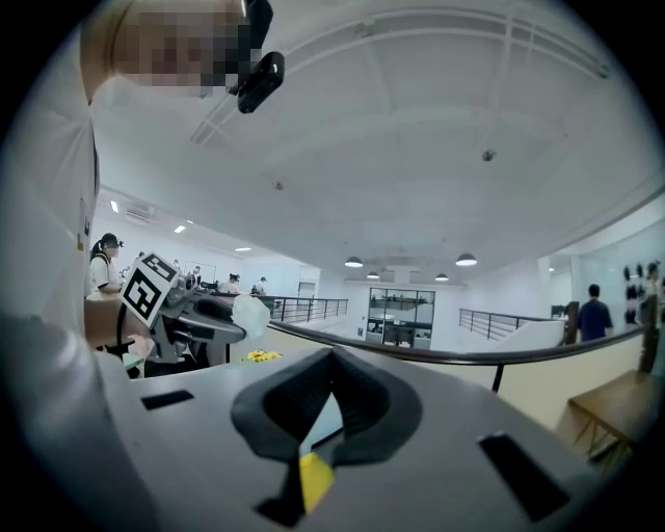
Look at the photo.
what is distance of pixel (286, 291) to the camera
In feet, please. 20.8
Camera-to-pixel (427, 201) range (feet)? 10.7
Distance, pixel (425, 241) to pixel (278, 168) (feet)? 16.1
Estimate the distance from the camera to pixel (209, 220). In feet, please. 8.5
What is the distance between pixel (427, 201) and pixel (243, 231), measured point to point (feet)? 14.4
What is the distance between the camera and pixel (243, 231) (feet)? 10.8
